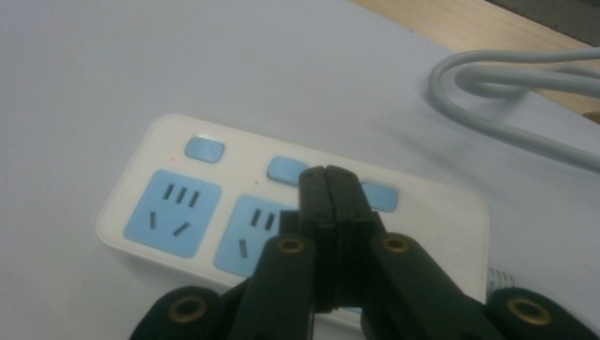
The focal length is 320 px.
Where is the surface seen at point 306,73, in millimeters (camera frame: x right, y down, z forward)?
(4, -64, 214)

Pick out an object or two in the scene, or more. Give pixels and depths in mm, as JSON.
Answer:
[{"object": "table", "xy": [516, 105], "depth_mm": 205}, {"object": "strip", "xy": [169, 209], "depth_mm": 141}]

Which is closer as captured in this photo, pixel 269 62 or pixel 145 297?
pixel 145 297

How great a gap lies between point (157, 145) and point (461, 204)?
0.14 m

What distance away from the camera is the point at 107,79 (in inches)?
8.25

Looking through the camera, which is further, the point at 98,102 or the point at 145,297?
the point at 98,102

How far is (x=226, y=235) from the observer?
0.447 feet

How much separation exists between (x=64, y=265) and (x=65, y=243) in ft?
0.04

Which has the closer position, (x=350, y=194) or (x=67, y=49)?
(x=350, y=194)

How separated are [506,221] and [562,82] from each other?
0.251ft

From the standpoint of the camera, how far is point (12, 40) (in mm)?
222

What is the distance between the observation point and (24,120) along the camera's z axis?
0.638 ft

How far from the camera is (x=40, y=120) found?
195mm

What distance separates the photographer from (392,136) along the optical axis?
7.62 inches

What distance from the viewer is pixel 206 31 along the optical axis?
229 mm

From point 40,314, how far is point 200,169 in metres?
0.10

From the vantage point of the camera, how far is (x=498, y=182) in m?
0.18

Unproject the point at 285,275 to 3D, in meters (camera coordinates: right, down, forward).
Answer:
(-0.003, 0.021, 0.062)
